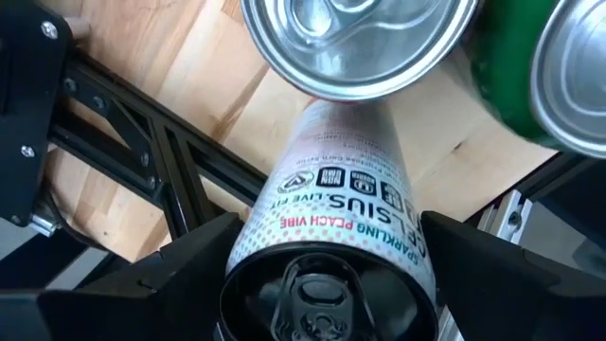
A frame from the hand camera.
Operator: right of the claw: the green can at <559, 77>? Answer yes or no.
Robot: yes
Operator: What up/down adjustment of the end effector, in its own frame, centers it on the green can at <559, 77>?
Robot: up: 5.2 cm
